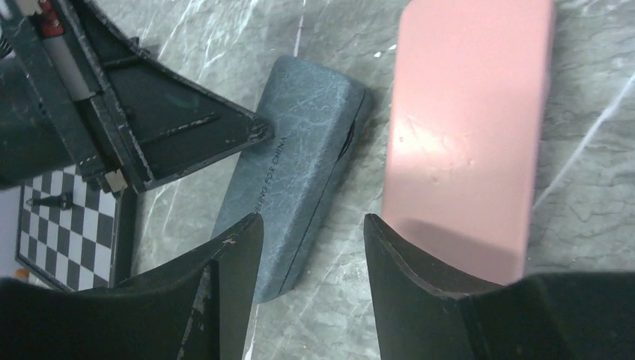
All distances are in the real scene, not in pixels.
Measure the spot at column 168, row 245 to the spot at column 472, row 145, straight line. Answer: Estimated: 30.2 cm.
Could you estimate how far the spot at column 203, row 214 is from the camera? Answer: Approximately 30.3 cm.
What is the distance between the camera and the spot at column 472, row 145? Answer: Roughly 15.2 cm from the viewpoint.
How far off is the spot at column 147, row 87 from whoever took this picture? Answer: The camera is 16.8 cm from the spot at column 147, row 87.
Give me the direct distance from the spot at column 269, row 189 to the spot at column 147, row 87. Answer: Looks like 9.0 cm.
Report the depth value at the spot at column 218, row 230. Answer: The camera is 23.7 cm from the spot at column 218, row 230.
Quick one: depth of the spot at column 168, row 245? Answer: 33.1 cm.
